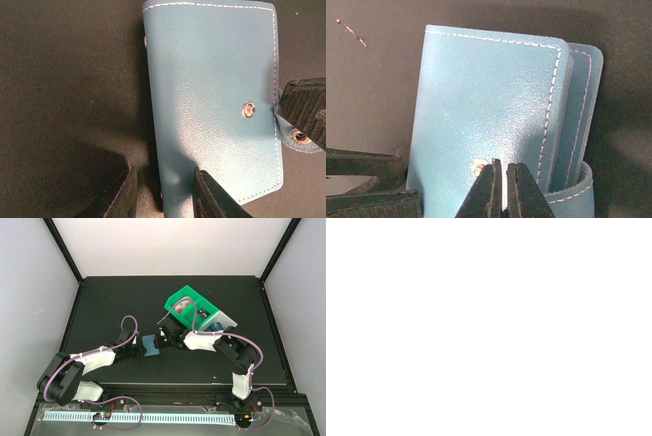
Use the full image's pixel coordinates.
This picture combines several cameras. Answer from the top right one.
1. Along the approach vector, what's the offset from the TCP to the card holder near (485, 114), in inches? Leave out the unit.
0.9
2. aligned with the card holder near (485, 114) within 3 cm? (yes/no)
Yes
